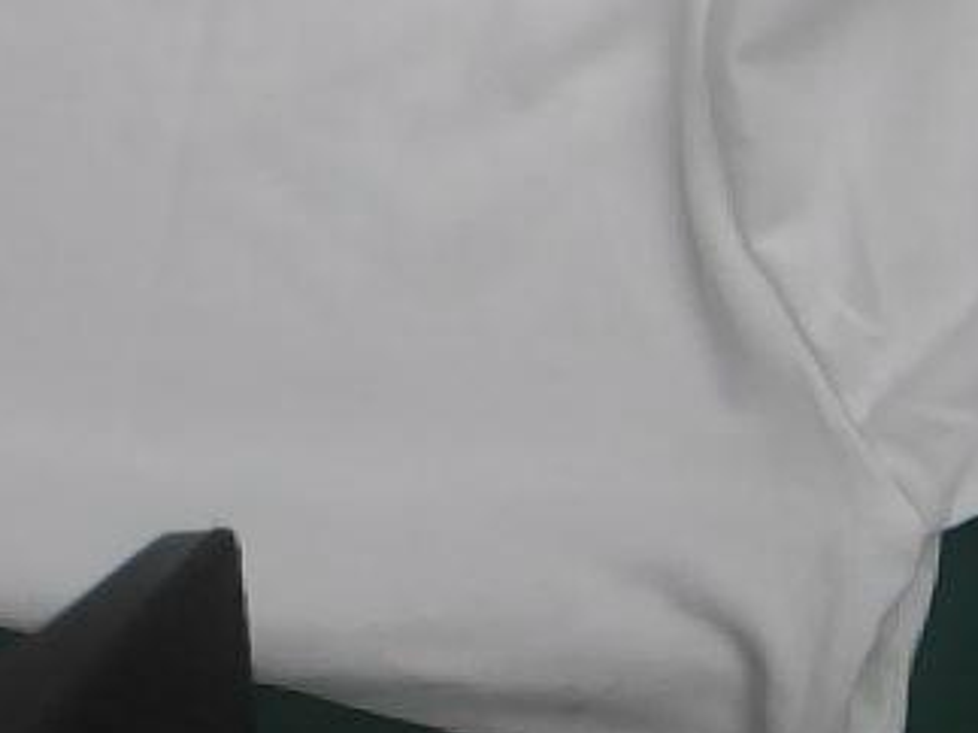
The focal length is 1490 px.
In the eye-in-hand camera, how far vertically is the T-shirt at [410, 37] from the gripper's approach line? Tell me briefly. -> Approximately 0.8 centimetres up.
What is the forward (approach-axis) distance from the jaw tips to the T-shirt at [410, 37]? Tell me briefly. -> About 18.0 centimetres, forward only.
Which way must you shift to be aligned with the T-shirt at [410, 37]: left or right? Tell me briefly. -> The T-shirt at [410, 37]? left.
